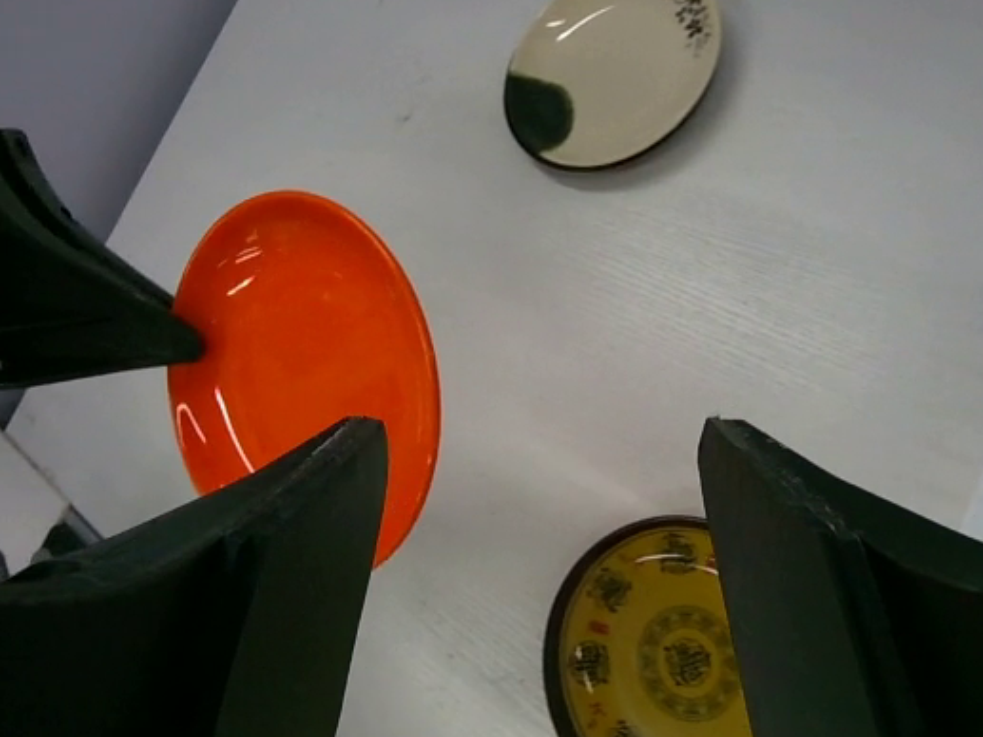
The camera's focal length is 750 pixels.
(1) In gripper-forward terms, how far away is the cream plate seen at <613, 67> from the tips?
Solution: About 383mm
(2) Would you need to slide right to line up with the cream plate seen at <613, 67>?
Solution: Yes
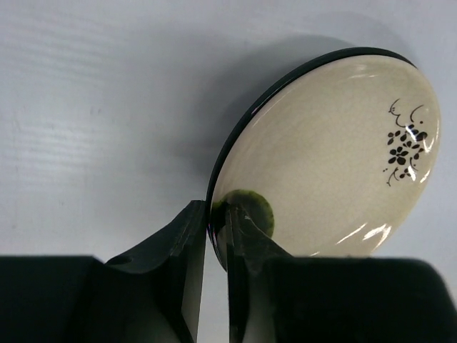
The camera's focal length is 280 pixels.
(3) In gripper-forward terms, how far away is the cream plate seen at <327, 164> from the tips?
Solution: About 32mm
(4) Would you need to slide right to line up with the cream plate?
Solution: Yes
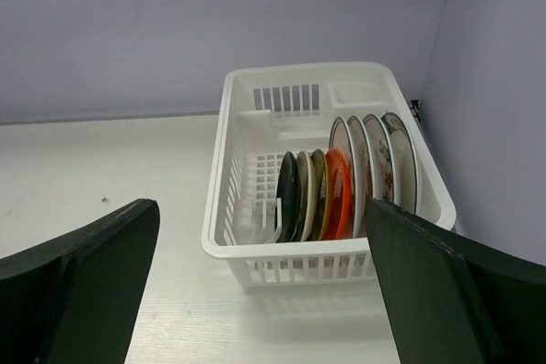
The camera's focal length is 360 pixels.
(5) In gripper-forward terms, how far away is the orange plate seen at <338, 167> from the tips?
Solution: About 238mm
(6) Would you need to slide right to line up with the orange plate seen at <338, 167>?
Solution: Yes
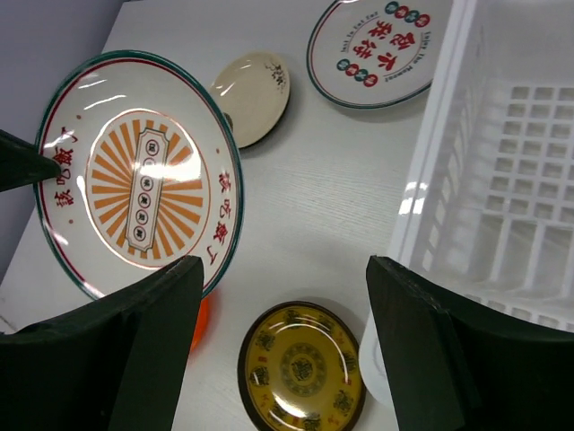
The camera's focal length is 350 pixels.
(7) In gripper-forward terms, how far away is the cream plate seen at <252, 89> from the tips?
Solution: About 396mm
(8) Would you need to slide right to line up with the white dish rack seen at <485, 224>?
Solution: Yes
